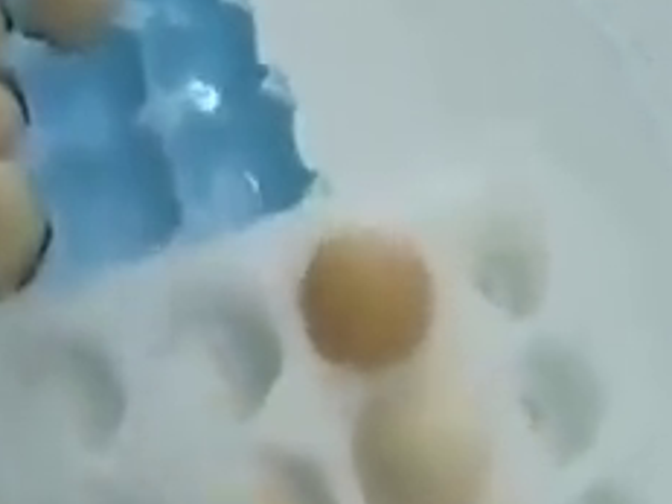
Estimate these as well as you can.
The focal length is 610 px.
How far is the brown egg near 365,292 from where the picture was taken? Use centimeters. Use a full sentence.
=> The brown egg near 365,292 appears at a camera distance of 17.6 cm.
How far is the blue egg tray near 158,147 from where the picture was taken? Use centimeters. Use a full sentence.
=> The blue egg tray near 158,147 appears at a camera distance of 20.6 cm.
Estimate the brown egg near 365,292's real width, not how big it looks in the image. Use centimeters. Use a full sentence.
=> The real width of the brown egg near 365,292 is roughly 4.0 cm.
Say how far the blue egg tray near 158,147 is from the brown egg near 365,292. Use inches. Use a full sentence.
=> The straight-line distance between the blue egg tray near 158,147 and the brown egg near 365,292 is 3.4 in.
